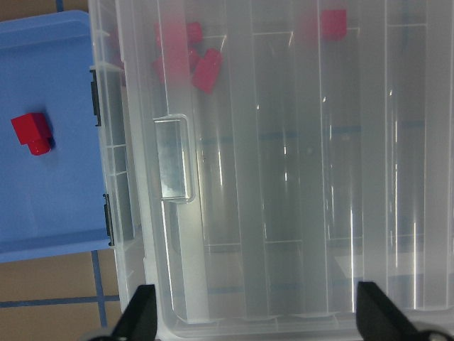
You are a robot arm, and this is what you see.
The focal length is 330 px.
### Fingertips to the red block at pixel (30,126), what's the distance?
428 mm

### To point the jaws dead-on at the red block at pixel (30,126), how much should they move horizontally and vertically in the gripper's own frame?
left by 289 mm and up by 87 mm

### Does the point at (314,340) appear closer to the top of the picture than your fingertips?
no

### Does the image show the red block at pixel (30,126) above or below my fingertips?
above

